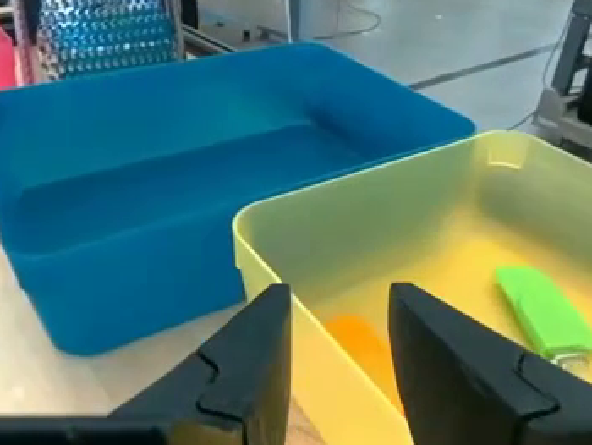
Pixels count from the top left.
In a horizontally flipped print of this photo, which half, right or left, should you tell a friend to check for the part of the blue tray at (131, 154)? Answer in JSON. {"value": "right"}
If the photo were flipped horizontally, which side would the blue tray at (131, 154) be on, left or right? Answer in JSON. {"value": "right"}
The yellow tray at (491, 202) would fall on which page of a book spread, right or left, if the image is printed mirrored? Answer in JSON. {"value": "left"}
